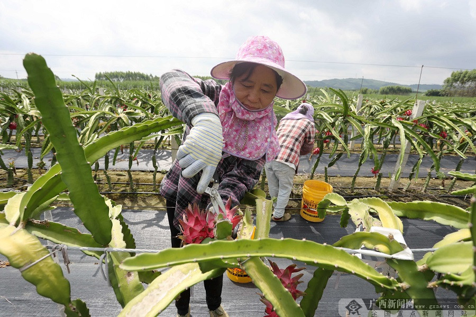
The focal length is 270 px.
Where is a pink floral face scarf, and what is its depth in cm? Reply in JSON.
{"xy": [247, 128], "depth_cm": 102.0}
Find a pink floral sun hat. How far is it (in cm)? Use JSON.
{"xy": [267, 59], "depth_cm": 88.1}
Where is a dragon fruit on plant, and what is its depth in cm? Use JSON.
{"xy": [205, 222], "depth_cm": 71.9}
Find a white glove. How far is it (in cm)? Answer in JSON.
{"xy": [202, 149], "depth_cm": 75.3}
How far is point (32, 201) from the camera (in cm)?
64.6
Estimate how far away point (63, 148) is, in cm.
57.2
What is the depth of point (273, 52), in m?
0.904
